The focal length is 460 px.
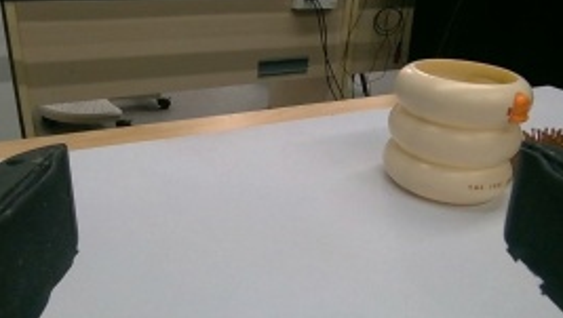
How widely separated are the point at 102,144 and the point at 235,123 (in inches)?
6.37

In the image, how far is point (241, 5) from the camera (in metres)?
1.515

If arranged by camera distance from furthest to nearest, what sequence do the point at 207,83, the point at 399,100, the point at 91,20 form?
the point at 207,83 → the point at 91,20 → the point at 399,100

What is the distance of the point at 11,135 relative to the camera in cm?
129.7

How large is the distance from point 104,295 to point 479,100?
28.2 centimetres

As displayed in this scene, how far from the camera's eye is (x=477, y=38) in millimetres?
1406

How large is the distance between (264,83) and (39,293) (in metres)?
1.660

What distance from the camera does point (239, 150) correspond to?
445mm

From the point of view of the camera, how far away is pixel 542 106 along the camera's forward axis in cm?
62.8

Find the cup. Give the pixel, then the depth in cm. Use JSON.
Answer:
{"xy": [456, 131], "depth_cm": 35.4}

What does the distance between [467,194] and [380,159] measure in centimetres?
9.9

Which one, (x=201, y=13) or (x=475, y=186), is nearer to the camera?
(x=475, y=186)

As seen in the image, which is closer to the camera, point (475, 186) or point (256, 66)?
point (475, 186)

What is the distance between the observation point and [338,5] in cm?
168.9

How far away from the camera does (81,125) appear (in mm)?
1889

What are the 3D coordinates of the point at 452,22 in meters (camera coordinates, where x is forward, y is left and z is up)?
(1.453, -0.529, 0.429)

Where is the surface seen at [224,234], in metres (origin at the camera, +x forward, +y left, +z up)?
(0.320, 0.040, -0.052)

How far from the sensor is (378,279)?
0.957 ft
